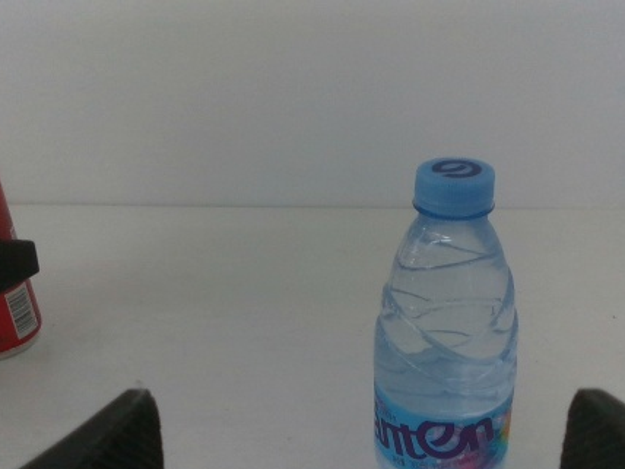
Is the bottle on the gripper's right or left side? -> Right
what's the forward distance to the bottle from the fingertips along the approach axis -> 138 mm
